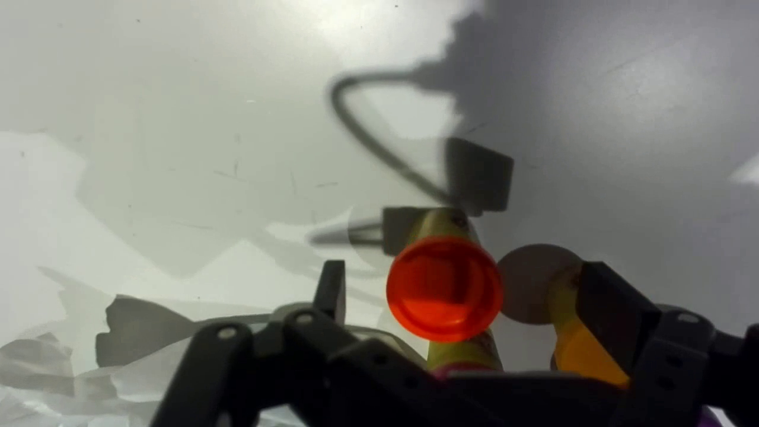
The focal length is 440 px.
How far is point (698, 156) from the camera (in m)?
0.21
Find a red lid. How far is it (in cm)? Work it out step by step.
Location: (443, 277)
Edges: (386, 289), (502, 289)
Size in the image = 502 − 386 = 116 px
Actual size ≈ 5.0 cm
Distance from the camera = focal length × actual size ÷ size in the image = 440 × 5.0 ÷ 116 = 19.0 cm
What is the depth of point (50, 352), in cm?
23.2
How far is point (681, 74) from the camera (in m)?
0.20
